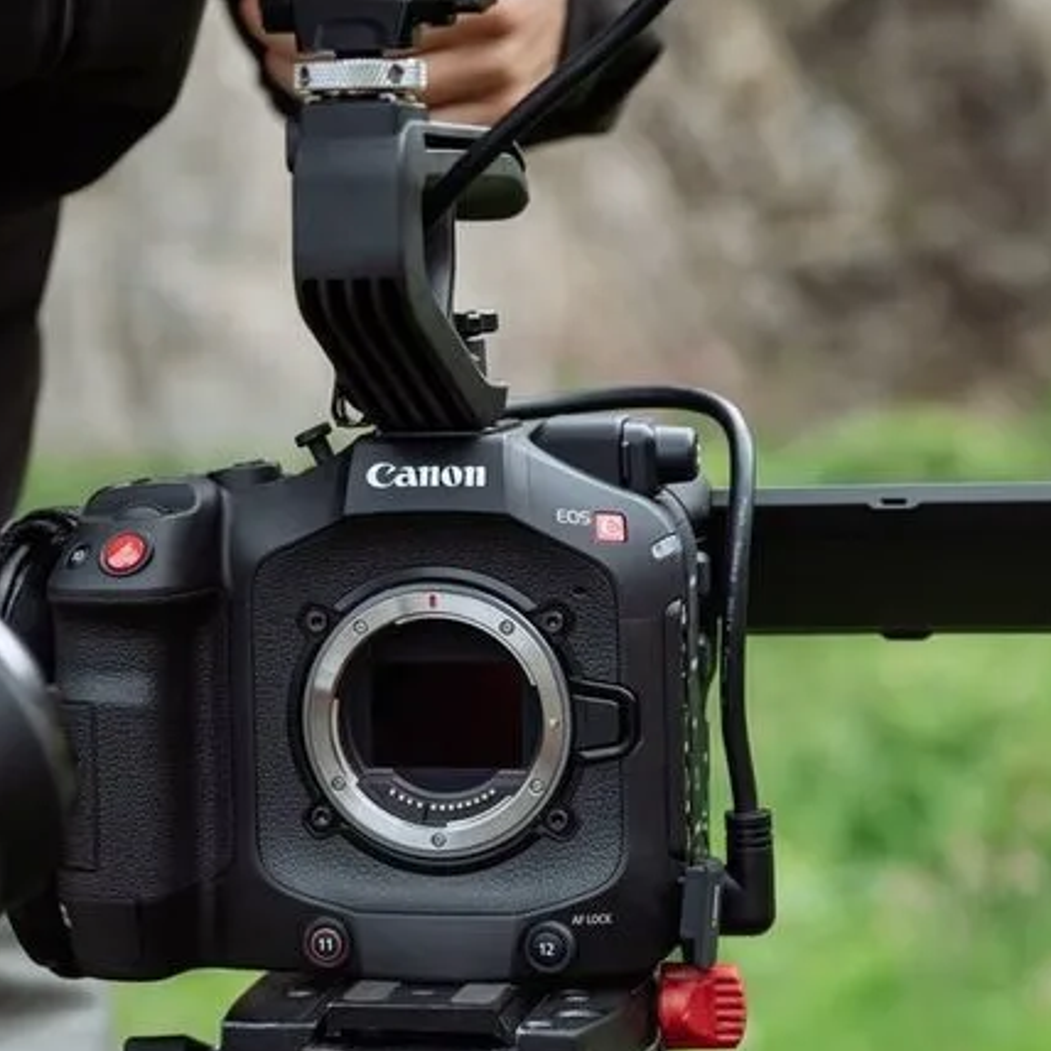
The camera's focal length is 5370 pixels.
In the real scene, the surface at (101,956) and the camera body at (384,713) are separated by 0.09 metres, point to point.
The camera body at (384,713) sits 1.31 metres from the camera.
In camera coordinates, the surface at (507,622) has a depth of 1.28 metres.
Measured from the camera, the surface at (632,769) is 1.28 metres away.
Seen from the camera, the surface at (101,956) lies at a depth of 1.32 metres.
